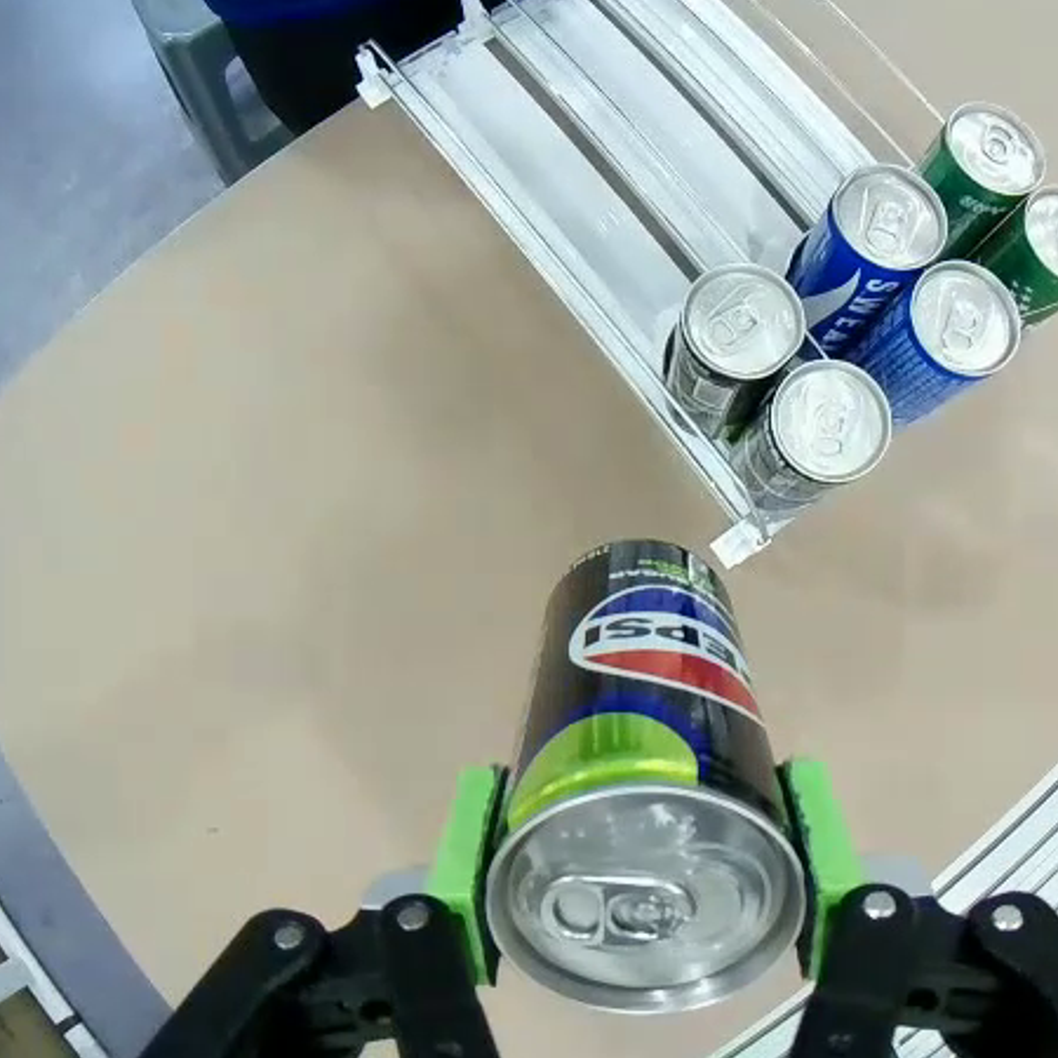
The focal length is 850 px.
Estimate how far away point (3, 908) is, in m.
1.147
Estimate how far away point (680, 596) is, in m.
0.177
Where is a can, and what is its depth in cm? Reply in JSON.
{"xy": [647, 882], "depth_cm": 11.7}
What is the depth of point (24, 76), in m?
1.330
